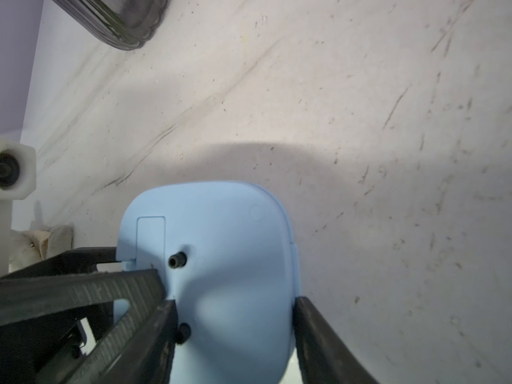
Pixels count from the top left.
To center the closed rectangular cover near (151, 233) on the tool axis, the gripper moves 4 cm to the left and 2 cm up.
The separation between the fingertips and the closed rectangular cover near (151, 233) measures 5 cm.
